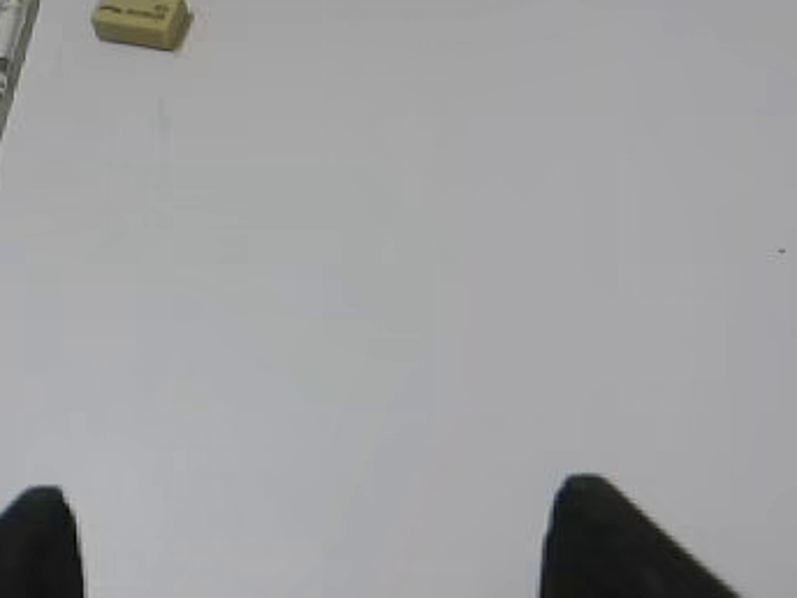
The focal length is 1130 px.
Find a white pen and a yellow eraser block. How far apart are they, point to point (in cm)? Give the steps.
White pen: at (15, 5), depth ≈ 44.6 cm
Yellow eraser block: at (133, 15), depth ≈ 43.3 cm
Offset in the image plane ≈ 4.9 cm
Depth offset = 44.6 − 43.3 = 1.3 cm
Straight-line distance = √(offset in the image plane² + depth offset²) = √(4.9² + 1.3²) = 5.1 cm
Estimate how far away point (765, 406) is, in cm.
34.7
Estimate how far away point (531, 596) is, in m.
0.322
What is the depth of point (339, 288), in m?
0.378
